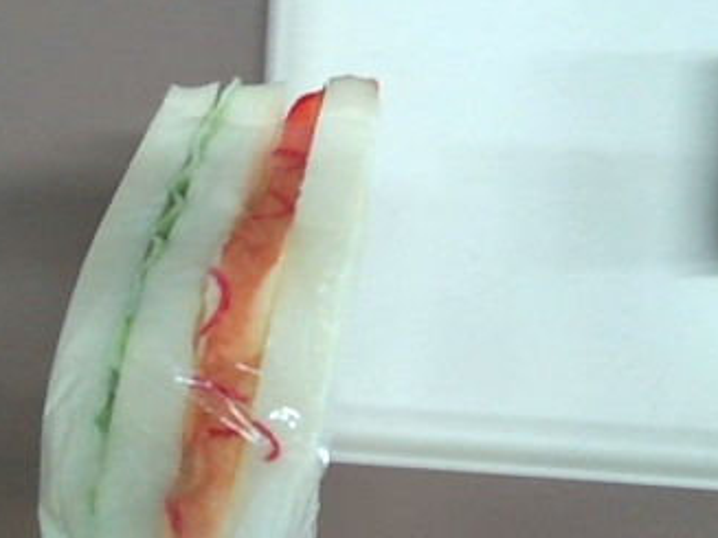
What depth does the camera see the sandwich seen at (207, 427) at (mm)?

127 millimeters

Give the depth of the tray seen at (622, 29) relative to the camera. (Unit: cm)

30.8 centimeters

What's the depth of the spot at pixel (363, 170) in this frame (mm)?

169 millimeters

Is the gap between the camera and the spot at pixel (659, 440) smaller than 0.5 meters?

Yes

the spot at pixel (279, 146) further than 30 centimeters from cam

No

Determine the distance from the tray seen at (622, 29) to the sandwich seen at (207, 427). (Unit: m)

0.239 meters

